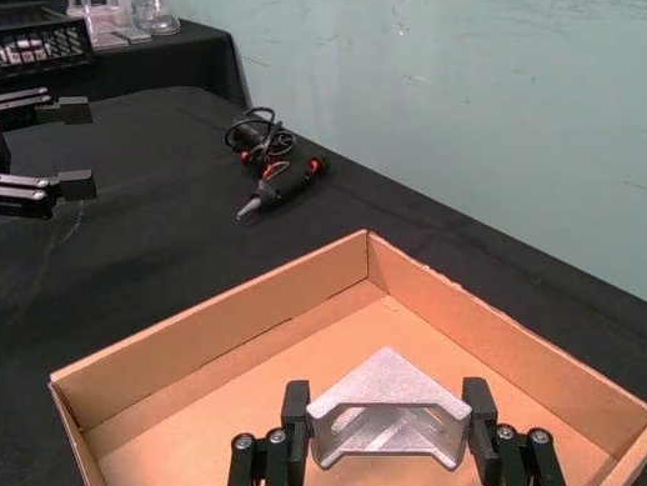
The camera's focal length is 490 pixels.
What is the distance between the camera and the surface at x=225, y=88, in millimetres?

approx. 1282 millimetres

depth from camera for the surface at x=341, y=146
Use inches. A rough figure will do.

approx. 41 inches

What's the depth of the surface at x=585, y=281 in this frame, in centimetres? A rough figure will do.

approx. 34 centimetres

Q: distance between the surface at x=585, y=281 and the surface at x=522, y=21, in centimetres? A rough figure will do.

approx. 41 centimetres

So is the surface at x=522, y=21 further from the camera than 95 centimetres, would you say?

nope

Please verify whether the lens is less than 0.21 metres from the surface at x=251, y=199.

nope

